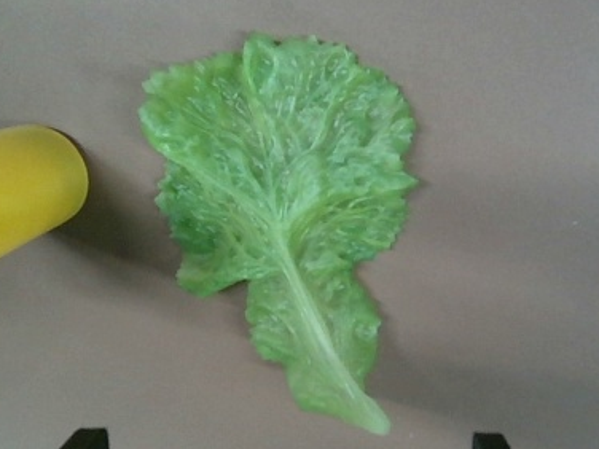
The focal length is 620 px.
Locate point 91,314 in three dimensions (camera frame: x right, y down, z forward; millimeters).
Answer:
(-102, 44, 309)

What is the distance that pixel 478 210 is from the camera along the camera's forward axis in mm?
270

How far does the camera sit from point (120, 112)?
280 millimetres

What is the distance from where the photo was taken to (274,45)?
25.4 centimetres

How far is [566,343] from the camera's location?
28.1 cm

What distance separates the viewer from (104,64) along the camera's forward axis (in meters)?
0.274

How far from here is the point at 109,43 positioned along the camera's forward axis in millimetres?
271

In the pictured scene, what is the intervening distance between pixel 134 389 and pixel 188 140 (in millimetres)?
140

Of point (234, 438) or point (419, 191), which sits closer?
point (419, 191)

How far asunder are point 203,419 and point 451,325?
0.442ft

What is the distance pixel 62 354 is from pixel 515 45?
25.9 centimetres

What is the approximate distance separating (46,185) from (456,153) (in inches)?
6.74

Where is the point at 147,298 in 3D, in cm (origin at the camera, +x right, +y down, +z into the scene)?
(-7.3, 3.6, 30.3)

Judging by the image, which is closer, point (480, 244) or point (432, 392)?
point (480, 244)

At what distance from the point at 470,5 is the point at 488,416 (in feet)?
0.629

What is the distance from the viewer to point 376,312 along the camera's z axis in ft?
0.952

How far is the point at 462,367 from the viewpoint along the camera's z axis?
291 mm

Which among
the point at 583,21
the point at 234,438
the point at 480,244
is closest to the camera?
the point at 583,21

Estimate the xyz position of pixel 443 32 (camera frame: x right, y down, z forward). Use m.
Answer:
(0.060, -0.080, 0.252)

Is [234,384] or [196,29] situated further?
[234,384]

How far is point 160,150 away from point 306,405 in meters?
0.123

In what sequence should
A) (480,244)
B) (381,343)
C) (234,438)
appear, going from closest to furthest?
1. (480,244)
2. (381,343)
3. (234,438)

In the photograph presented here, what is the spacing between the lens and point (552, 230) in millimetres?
268
